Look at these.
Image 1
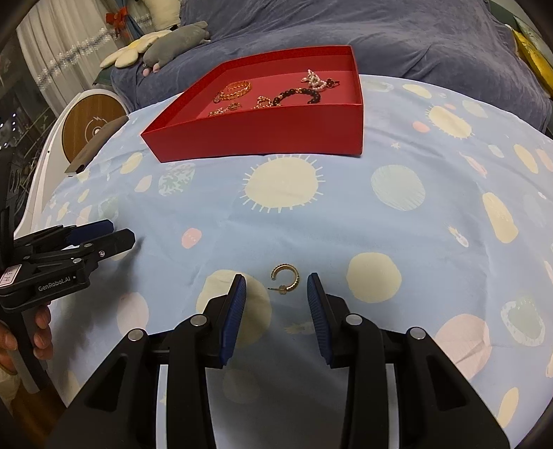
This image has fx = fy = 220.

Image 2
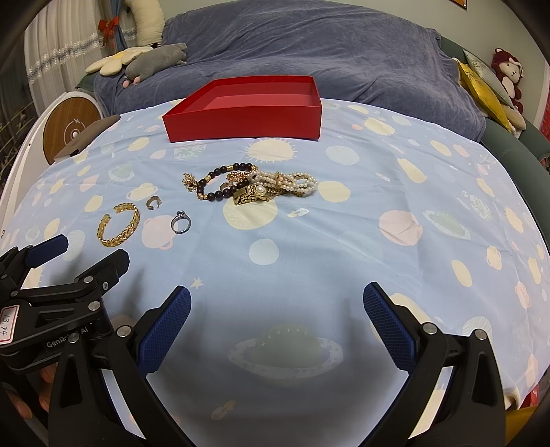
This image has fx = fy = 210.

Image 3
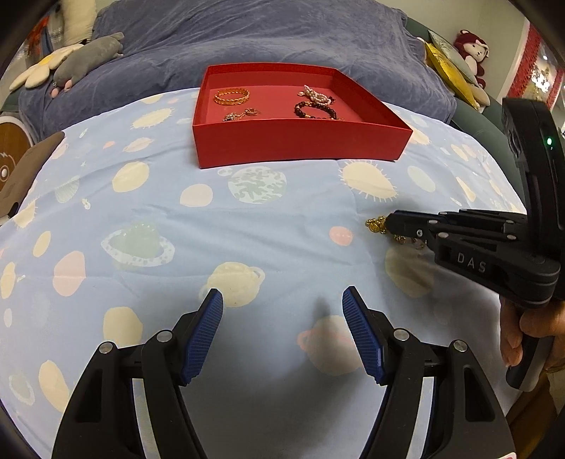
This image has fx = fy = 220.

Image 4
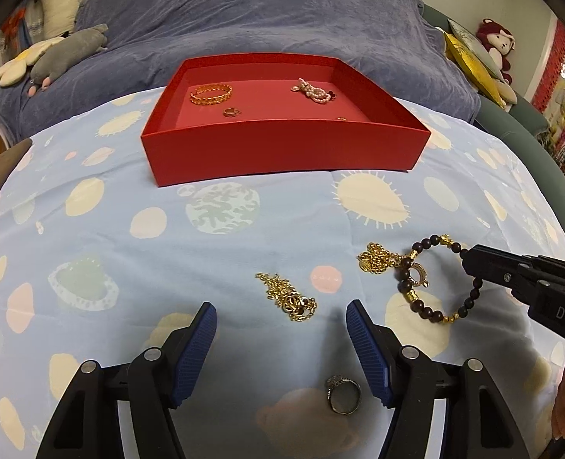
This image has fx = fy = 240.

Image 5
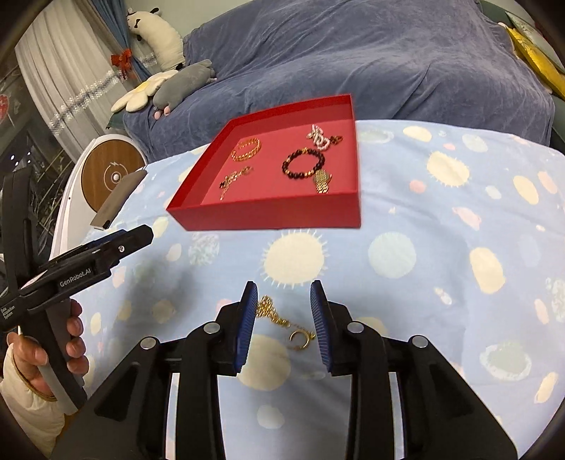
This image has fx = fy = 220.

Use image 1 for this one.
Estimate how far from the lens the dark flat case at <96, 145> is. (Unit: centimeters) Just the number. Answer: 38.5
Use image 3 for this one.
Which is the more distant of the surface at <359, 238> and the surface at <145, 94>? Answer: surface at <145, 94>
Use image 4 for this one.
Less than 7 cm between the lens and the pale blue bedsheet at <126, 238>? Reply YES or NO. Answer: NO
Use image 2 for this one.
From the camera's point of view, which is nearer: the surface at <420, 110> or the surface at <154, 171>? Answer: surface at <154, 171>
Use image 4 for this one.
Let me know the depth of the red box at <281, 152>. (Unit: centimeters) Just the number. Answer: 17.5
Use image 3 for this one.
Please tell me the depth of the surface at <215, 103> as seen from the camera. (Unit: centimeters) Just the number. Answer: 28.0
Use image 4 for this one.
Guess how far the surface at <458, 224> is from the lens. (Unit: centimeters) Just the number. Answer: 18.8
